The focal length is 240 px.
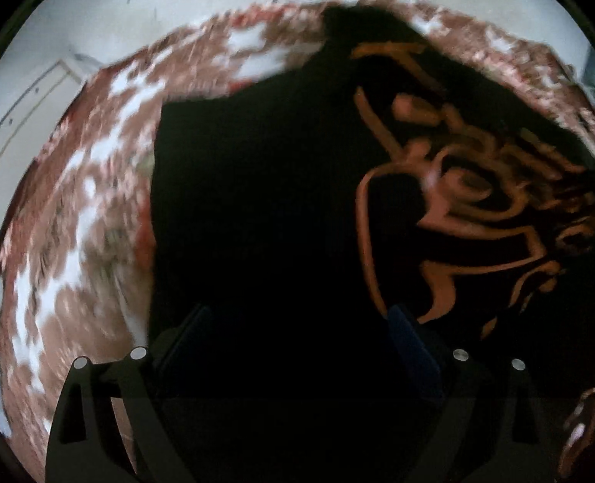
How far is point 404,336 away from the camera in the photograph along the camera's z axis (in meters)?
0.089

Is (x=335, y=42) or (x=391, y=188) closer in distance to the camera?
(x=391, y=188)

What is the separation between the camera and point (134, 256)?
0.155 metres

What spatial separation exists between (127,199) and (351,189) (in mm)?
206

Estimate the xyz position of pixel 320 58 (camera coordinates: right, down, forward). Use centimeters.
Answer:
(2.6, -20.8, 20.7)

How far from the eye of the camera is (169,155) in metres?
0.159

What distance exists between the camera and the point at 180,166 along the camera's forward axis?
0.156 m

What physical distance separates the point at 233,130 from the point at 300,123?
53 mm

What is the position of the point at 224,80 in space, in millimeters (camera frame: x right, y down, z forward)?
(-105, -230, 267)

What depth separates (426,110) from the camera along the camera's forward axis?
0.535ft

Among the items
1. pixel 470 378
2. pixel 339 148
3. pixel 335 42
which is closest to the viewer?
pixel 470 378

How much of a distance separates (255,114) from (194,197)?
8.8cm

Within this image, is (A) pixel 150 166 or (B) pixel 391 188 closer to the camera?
(B) pixel 391 188

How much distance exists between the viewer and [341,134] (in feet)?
0.525

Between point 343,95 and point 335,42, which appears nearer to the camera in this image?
point 343,95

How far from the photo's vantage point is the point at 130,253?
6.18 inches

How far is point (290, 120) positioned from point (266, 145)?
0.033 metres

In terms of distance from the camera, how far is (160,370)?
2.47 inches

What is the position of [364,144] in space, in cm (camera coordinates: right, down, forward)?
(4.8, -6.9, 15.5)

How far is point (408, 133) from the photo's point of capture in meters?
0.156

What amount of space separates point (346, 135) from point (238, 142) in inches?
3.17

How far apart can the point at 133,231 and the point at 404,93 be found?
10.78 inches

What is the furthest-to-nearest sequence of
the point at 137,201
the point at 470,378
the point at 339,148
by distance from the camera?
the point at 137,201 > the point at 339,148 > the point at 470,378
